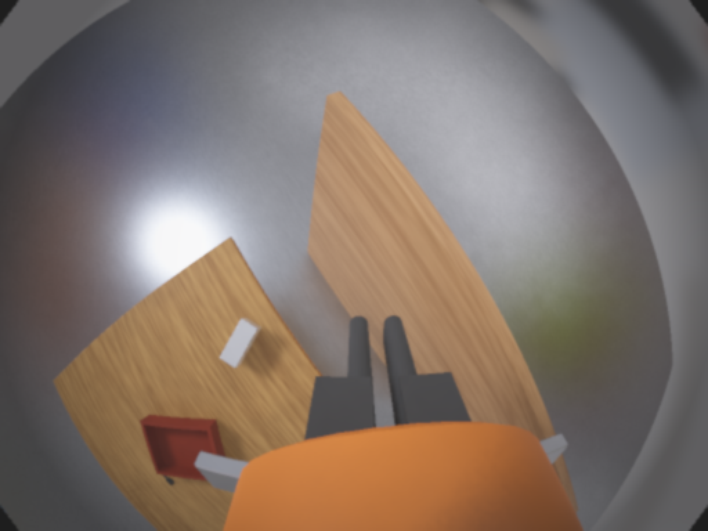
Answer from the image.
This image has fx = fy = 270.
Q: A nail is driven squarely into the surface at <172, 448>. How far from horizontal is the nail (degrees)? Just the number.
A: 90
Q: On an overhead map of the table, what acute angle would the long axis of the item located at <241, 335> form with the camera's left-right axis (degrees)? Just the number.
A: 60
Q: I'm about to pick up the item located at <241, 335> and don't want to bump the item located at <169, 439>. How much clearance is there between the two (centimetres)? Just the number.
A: 12.7
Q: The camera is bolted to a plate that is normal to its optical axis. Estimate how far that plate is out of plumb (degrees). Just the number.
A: 75
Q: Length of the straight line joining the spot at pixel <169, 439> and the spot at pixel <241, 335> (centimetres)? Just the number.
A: 29.1
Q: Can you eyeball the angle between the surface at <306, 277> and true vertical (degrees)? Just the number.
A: 90
